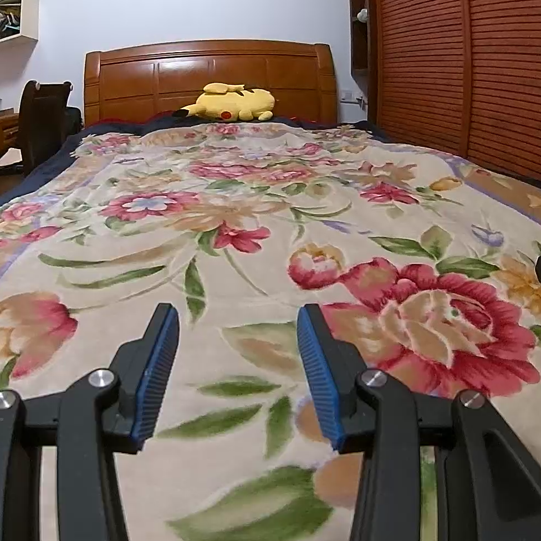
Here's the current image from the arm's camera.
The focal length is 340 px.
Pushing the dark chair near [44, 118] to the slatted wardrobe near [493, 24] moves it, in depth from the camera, closer
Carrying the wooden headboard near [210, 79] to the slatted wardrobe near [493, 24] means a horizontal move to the right in the frame.
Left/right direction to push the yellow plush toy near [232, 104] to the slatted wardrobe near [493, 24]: right.
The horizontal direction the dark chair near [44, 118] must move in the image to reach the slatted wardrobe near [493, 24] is right.
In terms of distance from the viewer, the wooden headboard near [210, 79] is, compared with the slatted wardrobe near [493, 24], farther.
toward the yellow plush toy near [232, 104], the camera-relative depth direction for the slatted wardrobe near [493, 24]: farther
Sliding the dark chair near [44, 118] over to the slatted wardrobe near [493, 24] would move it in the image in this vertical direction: up.
